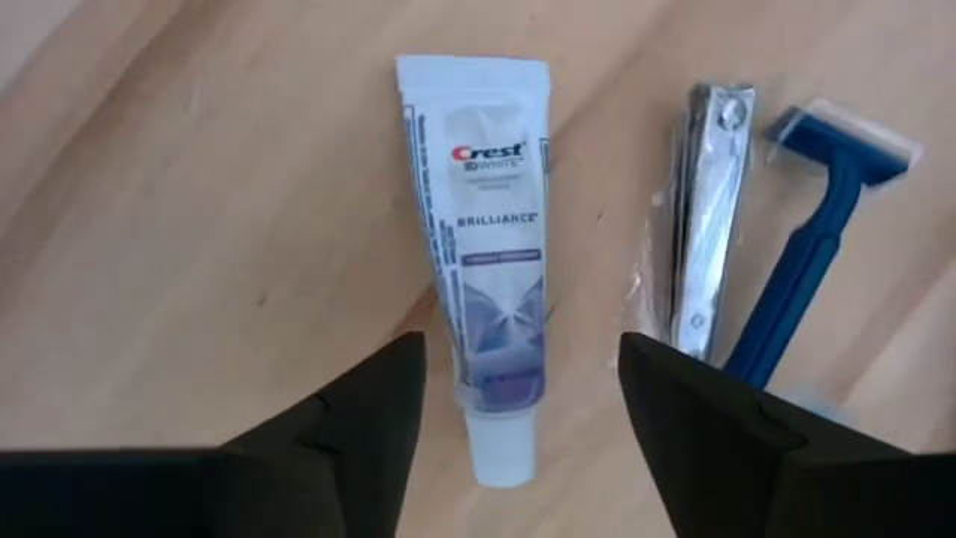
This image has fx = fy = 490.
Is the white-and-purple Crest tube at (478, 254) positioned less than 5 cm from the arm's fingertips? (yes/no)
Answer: yes
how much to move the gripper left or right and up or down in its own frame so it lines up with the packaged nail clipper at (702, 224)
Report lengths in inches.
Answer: 1.9 in right, 0.9 in up
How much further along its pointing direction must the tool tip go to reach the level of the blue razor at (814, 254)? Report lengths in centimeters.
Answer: 2.8 cm
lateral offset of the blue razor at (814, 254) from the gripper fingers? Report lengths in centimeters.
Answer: 8.0 cm right
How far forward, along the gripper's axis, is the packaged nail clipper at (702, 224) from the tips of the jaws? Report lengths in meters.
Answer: 0.027 m
